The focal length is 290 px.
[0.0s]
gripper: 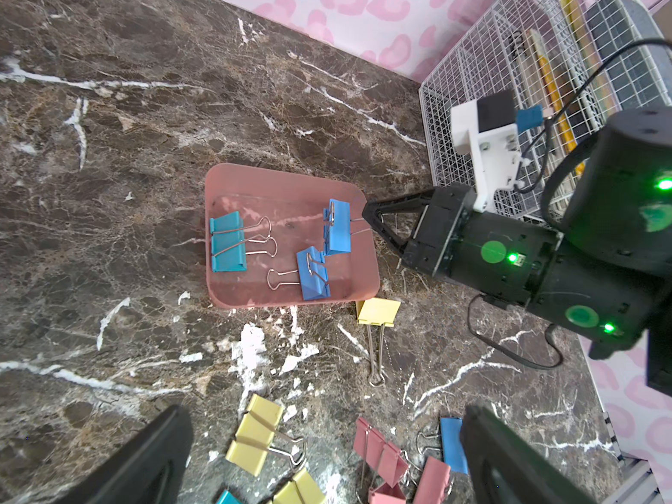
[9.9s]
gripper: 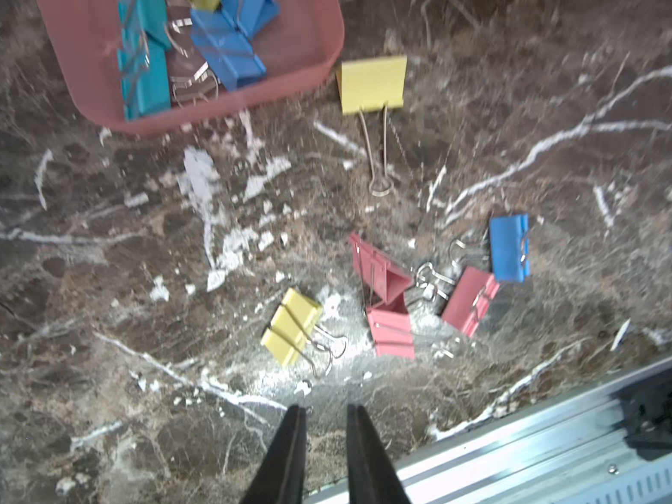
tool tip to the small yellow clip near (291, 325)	6 inches
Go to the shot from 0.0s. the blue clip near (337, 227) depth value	12 inches
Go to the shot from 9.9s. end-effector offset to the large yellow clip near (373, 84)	1 inch right, then 4 inches up, then 8 inches forward
